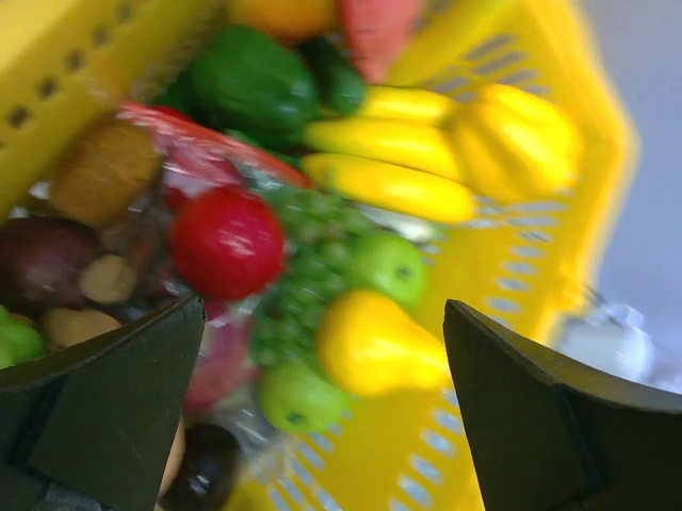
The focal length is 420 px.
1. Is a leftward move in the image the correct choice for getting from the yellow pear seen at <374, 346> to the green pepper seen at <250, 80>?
yes
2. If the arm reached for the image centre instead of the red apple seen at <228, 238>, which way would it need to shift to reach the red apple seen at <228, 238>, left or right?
left
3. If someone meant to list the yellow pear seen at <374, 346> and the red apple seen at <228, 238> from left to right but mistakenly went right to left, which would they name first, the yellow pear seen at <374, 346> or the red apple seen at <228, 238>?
the yellow pear
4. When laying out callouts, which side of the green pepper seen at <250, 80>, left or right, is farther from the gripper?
left
